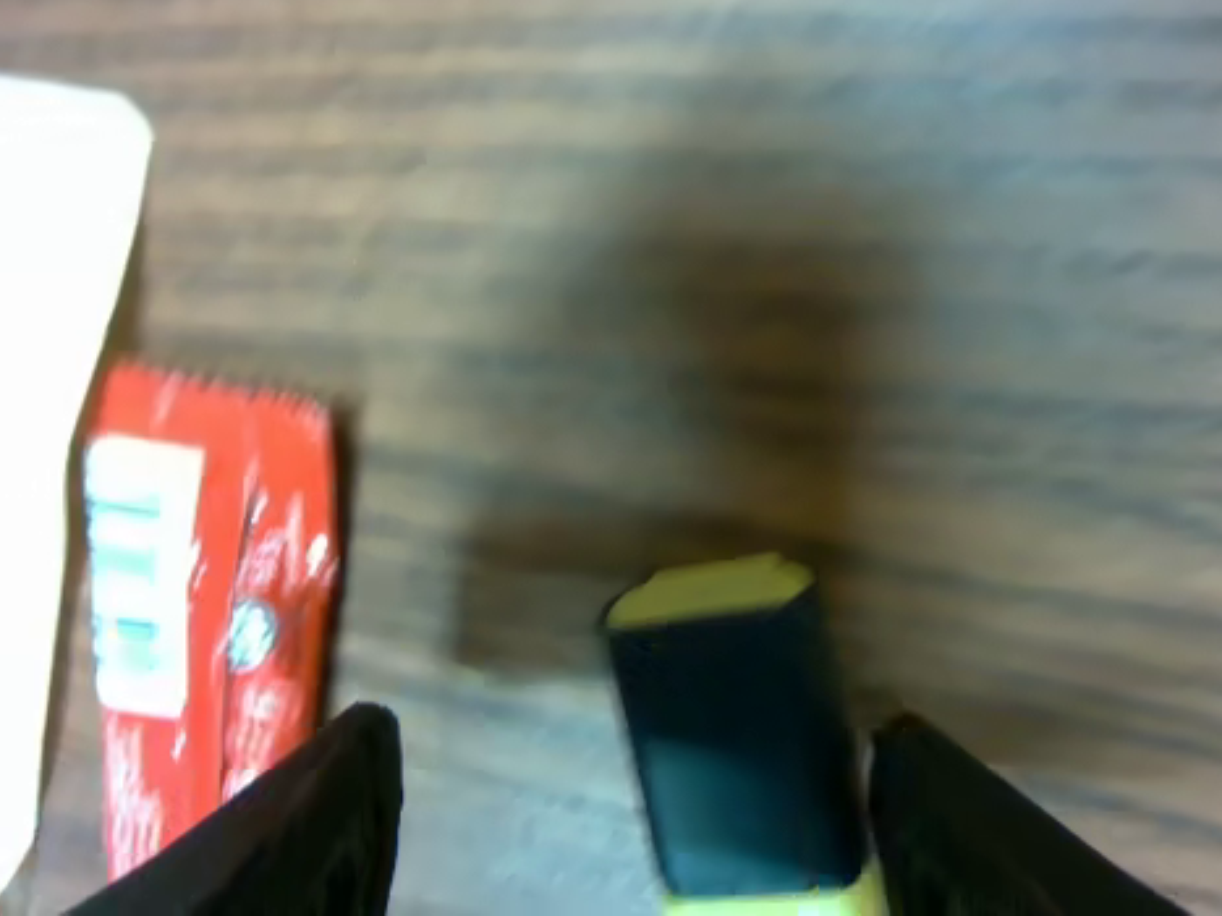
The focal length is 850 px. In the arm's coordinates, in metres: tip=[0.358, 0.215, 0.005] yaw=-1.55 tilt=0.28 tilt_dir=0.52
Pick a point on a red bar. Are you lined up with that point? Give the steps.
Red bar: pixel (210, 632)
Where the gripper would land: (642, 753)
Error right in the picture ≈ -0.055 m
Error up in the picture ≈ 0.009 m
Picture right, in the arm's axes = (cos(yaw), sin(yaw)) = (cos(-1.55), sin(-1.55)) = (0.021, -1.000)
Picture up, in the arm's axes = (-sin(yaw), cos(yaw)) = (1.000, 0.021)
Move = error right × picture right + error up × picture up = -0.055 × (0.021, -1.000) + 0.009 × (1.000, 0.021) = (0.008, 0.055) m
New position = tip + move = (0.358, 0.215) + (0.008, 0.055) = (0.366, 0.270) m
Distance to move = √(0.008² + 0.055²) = 0.056 m
Lined up (within 0.02 m)? 0.056 ≥ 0.02, so no
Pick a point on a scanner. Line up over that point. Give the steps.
Scanner: pixel (731, 736)
Where the gripper would land: (642, 753)
Error right in the picture ≈ 0.010 m
Error up in the picture ≈ 0.006 m
Picture right, in the arm's axes = (cos(yaw), sin(yaw)) = (cos(-1.55), sin(-1.55)) = (0.021, -1.000)
Picture up, in the arm's axes = (-sin(yaw), cos(yaw)) = (1.000, 0.021)
Move = error right × picture right + error up × picture up = 0.010 × (0.021, -1.000) + 0.006 × (1.000, 0.021) = (0.006, -0.010) m
New position = tip + move = (0.358, 0.215) + (0.006, -0.010) = (0.364, 0.205) m
Distance to move = √(0.006² + (-0.010)²) = 0.012 m
Lined up to begin with (within 0.02 m)? 0.012 < 0.02, so yes
